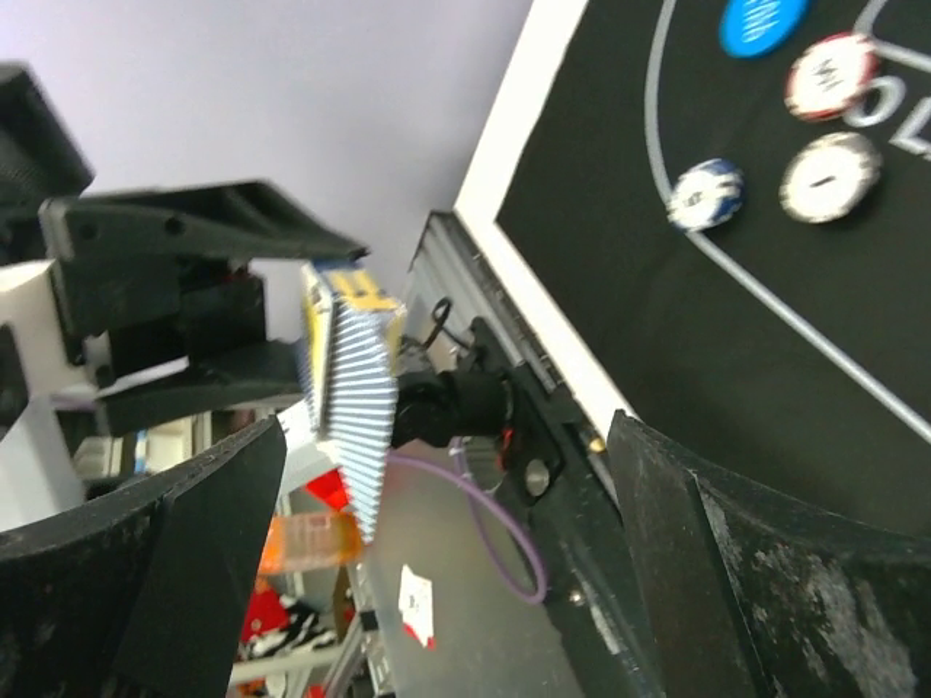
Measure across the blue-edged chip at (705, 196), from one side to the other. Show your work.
Actual size ≈ 4.1 cm
Opposite edges: (691, 168), (720, 225)
Size in pixels = √((720 − 691)² + (225 − 168)²) = 64 px
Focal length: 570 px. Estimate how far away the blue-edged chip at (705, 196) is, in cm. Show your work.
Depth = focal length × actual size / size in pixels = 570 × 4.1 / 64 = 36.5 cm
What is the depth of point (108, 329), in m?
0.26
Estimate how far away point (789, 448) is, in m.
0.31
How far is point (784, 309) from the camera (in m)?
0.31
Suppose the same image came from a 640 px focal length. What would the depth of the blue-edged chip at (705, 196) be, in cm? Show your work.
Depth = focal length × actual size / size in pixels = 640 × 4.1 / 64 = 41.0 cm
